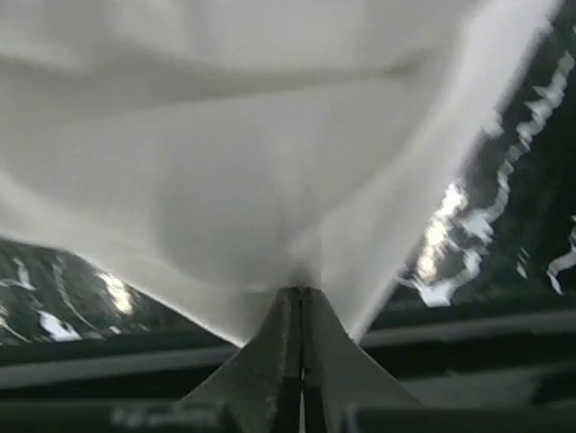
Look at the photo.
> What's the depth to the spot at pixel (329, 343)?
106 mm.
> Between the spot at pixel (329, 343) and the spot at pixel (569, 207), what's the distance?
80 mm.
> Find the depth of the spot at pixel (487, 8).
104 mm.
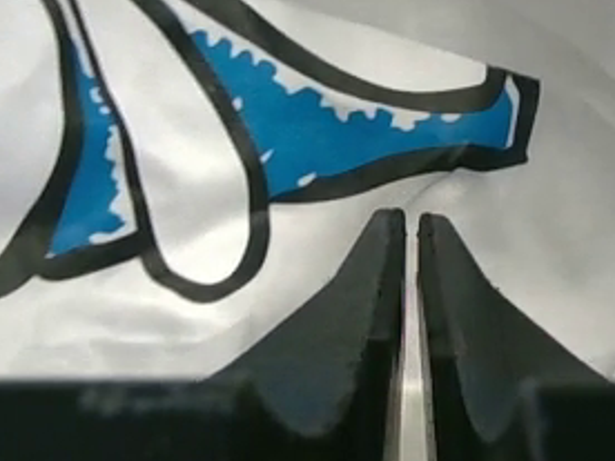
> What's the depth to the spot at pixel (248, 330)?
231 mm.
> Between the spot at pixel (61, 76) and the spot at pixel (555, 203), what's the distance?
119 mm.
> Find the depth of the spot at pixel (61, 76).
212 mm.
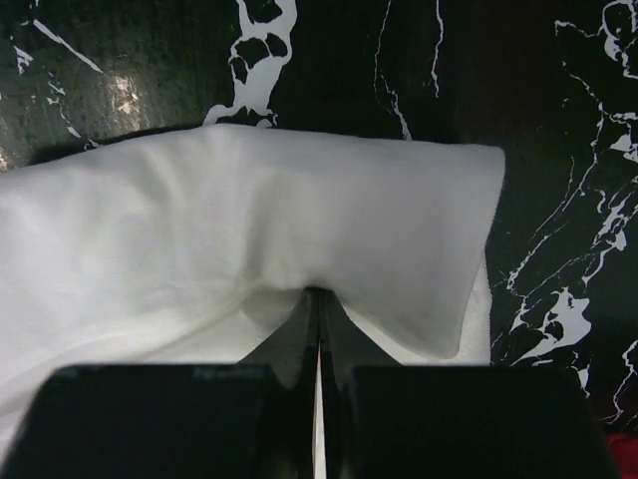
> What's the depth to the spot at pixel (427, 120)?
118 mm.
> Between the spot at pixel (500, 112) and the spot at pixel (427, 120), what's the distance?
23 mm.
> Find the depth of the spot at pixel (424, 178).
125 mm.
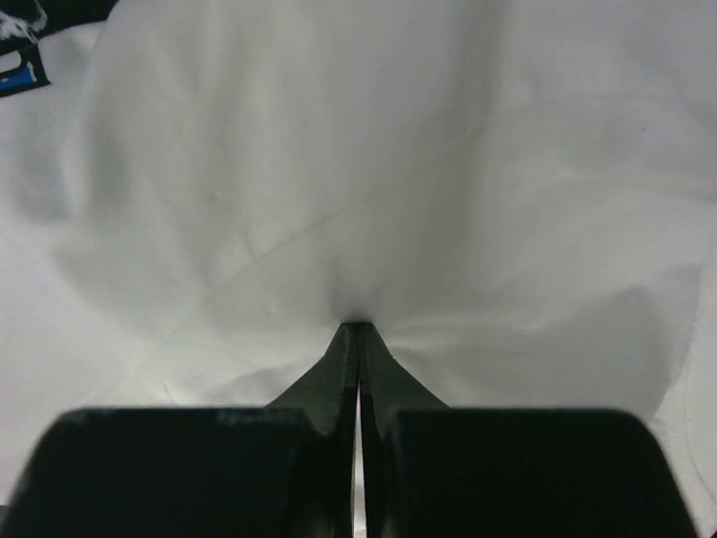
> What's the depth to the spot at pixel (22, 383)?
155 mm.
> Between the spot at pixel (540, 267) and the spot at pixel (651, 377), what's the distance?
66 mm.
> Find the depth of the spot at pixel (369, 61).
108 mm.
